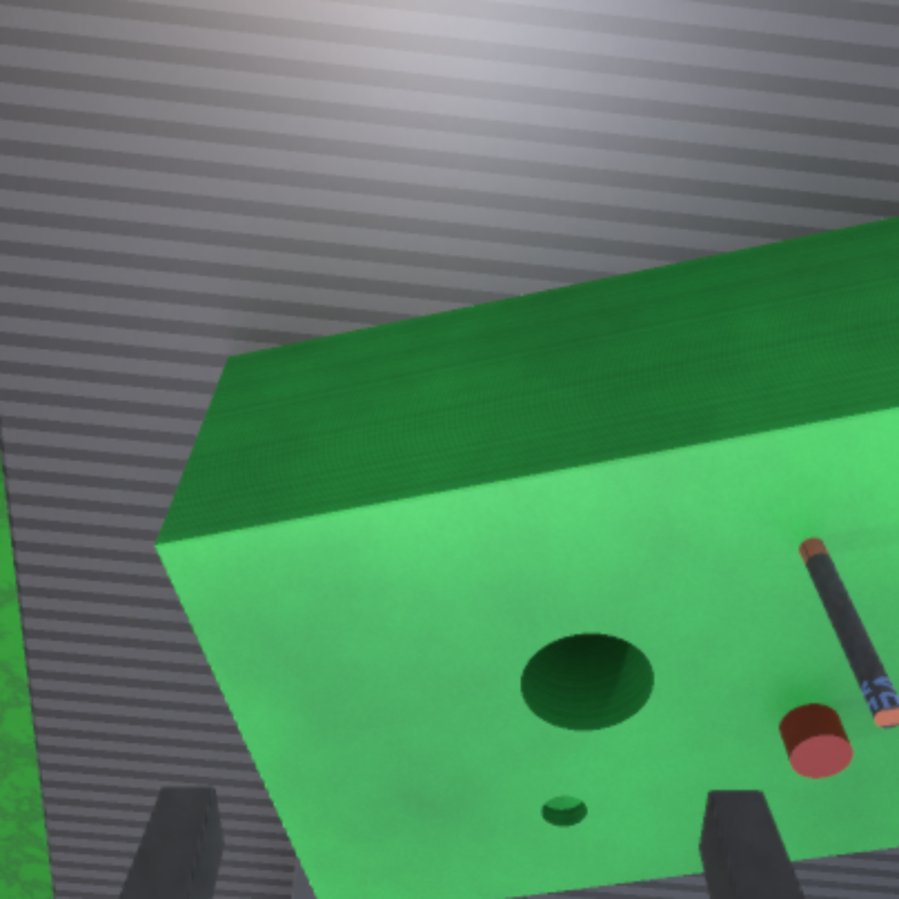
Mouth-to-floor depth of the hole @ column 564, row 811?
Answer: Approximately 5 millimeters
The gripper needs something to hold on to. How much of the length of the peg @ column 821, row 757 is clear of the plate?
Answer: Approximately 9 millimeters
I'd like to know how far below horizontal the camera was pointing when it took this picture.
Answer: Approximately 58°
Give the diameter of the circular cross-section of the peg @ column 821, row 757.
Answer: Approximately 12 millimeters
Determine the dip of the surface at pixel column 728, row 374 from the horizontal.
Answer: Approximately 90°
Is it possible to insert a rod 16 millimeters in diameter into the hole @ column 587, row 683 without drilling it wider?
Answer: Yes
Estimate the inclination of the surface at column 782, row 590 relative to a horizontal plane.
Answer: Approximately 0°
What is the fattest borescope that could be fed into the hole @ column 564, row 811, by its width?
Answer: Approximately 10 millimeters
